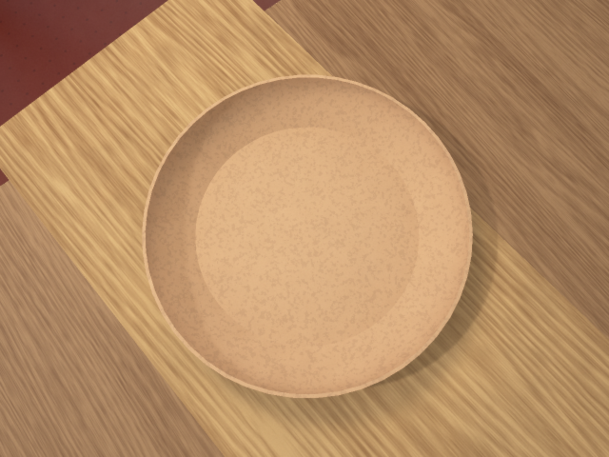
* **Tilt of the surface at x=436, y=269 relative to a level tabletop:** 38 deg
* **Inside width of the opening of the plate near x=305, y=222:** 9 inches
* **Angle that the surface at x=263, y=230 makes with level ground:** 0 deg
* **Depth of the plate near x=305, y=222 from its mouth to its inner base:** 1 inch
